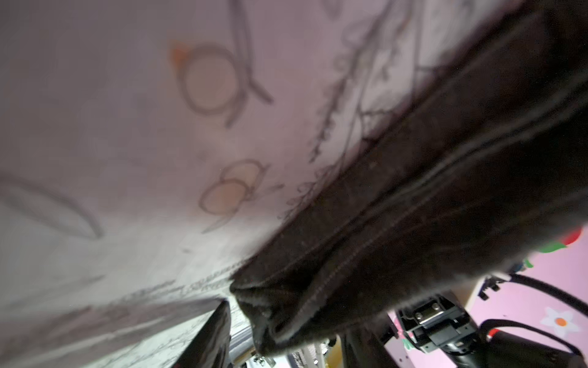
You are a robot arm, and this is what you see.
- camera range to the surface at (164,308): 6.1 cm
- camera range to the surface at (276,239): 6.8 cm
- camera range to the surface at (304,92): 3.1 cm
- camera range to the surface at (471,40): 4.6 cm
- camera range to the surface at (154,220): 3.3 cm
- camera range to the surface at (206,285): 6.6 cm
